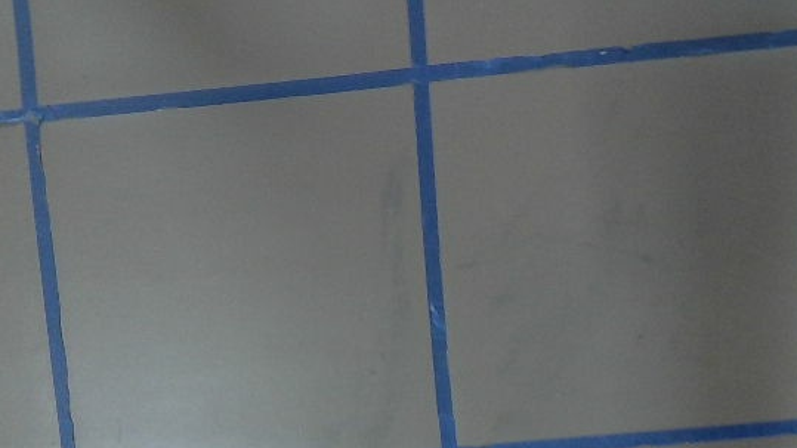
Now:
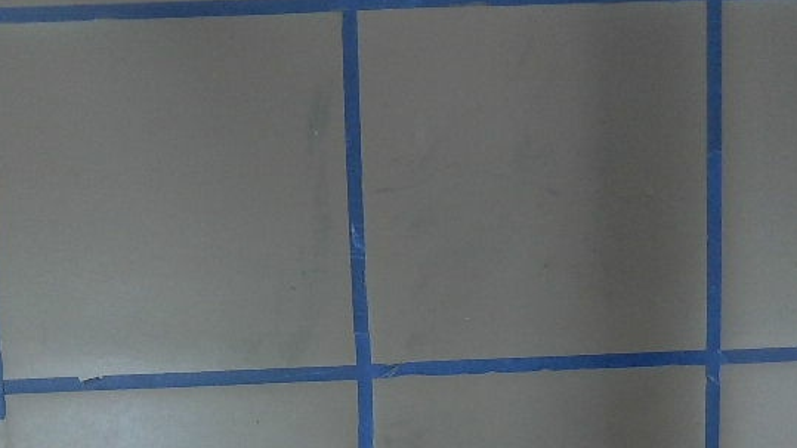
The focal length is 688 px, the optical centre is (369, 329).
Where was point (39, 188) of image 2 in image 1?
[109, 282]
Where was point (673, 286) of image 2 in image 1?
[781, 352]
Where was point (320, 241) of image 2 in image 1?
[398, 322]
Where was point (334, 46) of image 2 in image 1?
[406, 119]
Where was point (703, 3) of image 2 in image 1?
out of view
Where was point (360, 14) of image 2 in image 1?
[431, 85]
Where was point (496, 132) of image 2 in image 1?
[581, 199]
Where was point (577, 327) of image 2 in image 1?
[677, 400]
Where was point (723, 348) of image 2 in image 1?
out of view
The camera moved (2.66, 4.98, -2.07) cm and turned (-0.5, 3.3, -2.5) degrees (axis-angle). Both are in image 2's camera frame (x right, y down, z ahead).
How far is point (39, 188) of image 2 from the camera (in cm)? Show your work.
Same point in image 1: (109, 282)
Lens distortion: small
With the camera's turn undone = (109, 282) rotated by (0.5, -3.3, 2.5) degrees = (65, 262)
Disparity in y = 262 - 188 = 74 px
Pixels from centre = 262 - 329 = -67 px
Depth = (focal length · move down - pixels from centre · move ahead) / disparity = (688 · 4.98 - (-67) · (-2.07)) / 74 = (3426.24 - 138.69) / 74 = 3287.55 / 74 = 44.4 cm
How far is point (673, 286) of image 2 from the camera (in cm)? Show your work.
Same point in image 1: (781, 352)
Lens distortion: small
With the camera's turn undone = (781, 352) rotated by (0.5, -3.3, 2.5) degrees = (728, 362)
Disparity in y = 362 - 286 = 76 px
Pixels from centre = 362 - 329 = 33 px
Depth = (focal length · move down - pixels from centre · move ahead) / disparity = (688 · 4.98 - 33 · (-2.07)) / 76 = (3426.24 - (-68.31)) / 76 = 3494.55 / 76 = 46.0 cm
